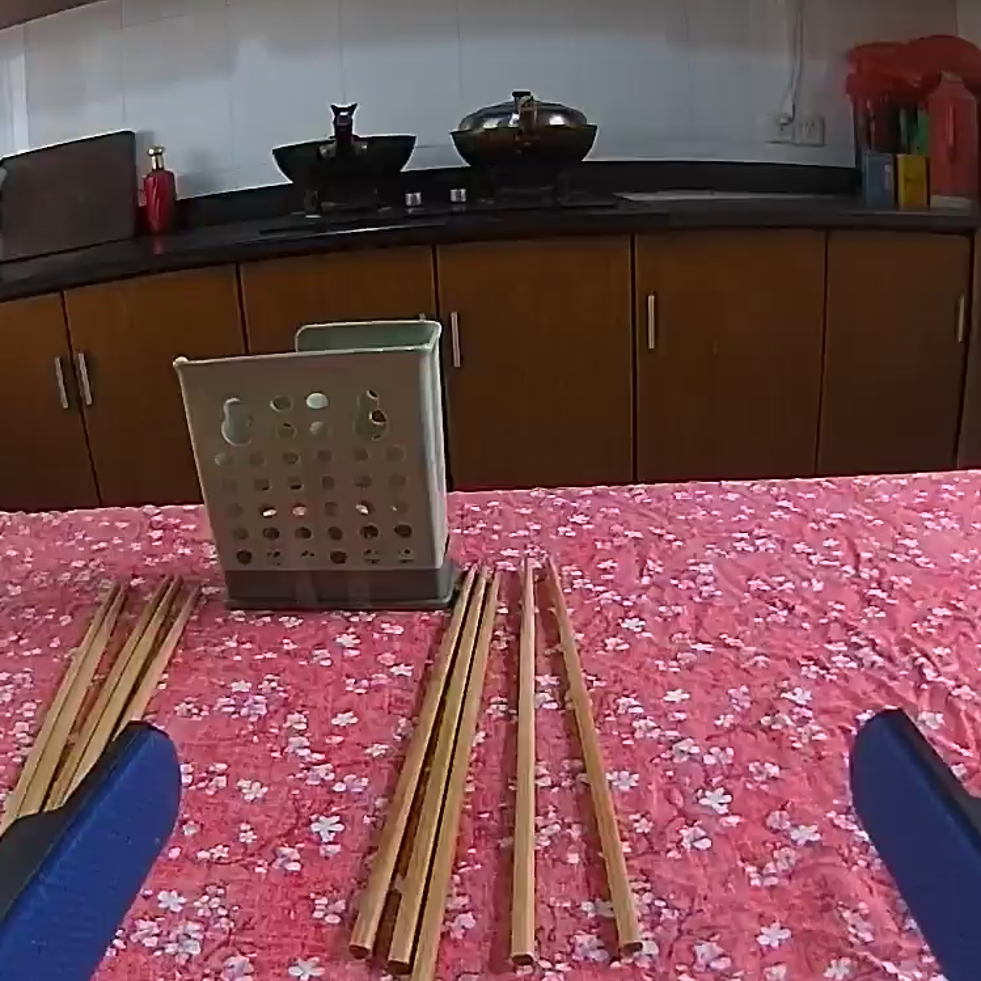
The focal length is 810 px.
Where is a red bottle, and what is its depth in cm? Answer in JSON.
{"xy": [159, 194], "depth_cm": 177.6}
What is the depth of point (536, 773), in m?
0.30
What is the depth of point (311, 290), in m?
1.45
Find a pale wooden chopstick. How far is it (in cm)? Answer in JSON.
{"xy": [566, 637], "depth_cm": 38.8}
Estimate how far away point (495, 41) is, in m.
1.80
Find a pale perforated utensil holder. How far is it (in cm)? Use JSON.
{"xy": [318, 448], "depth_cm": 39.1}
